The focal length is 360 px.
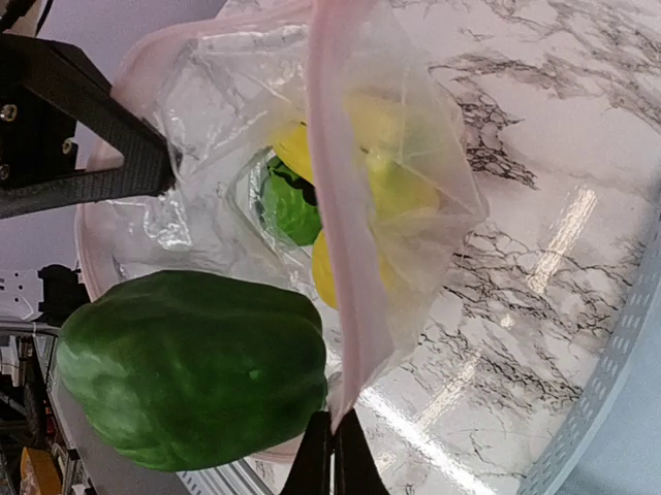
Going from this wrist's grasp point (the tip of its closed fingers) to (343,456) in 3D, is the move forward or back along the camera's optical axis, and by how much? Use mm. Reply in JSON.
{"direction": "back", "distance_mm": 24}

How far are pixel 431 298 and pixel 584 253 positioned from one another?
0.123 meters

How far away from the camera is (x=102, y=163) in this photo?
0.336ft

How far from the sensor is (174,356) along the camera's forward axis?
3.44 inches

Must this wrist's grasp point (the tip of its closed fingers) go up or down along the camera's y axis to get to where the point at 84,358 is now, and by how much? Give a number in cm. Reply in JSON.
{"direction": "up", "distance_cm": 2.0}

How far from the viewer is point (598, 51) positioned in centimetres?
20.5

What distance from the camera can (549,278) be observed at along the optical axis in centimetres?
21.8

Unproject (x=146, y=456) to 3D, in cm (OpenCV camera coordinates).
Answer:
(-5.3, 6.4, 8.5)

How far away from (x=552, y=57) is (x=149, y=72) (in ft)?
0.986

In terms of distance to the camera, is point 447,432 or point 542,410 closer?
point 542,410

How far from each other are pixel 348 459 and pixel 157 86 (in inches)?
4.68

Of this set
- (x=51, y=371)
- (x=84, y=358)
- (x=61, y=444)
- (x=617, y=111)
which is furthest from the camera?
(x=61, y=444)

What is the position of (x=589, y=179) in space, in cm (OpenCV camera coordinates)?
(19.6, -4.8, 20.8)

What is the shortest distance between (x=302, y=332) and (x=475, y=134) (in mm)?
232

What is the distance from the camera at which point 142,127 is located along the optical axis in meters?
0.099

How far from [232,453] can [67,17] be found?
642 millimetres

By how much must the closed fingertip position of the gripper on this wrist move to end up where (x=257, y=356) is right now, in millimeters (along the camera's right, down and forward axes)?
(-19, -20, 3)

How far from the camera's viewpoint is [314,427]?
3.22 inches

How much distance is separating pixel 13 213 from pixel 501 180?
29.2 cm

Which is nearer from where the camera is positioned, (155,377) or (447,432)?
(155,377)

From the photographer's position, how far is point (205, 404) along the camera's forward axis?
0.292ft

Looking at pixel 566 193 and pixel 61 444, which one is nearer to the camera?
pixel 566 193

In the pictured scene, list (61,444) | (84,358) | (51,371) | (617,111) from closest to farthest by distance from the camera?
(84,358) → (617,111) → (51,371) → (61,444)

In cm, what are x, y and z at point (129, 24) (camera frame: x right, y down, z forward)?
(-32.7, -37.6, 46.4)

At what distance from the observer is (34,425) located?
1272mm

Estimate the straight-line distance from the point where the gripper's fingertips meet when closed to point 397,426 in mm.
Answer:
202

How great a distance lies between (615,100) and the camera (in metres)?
0.198
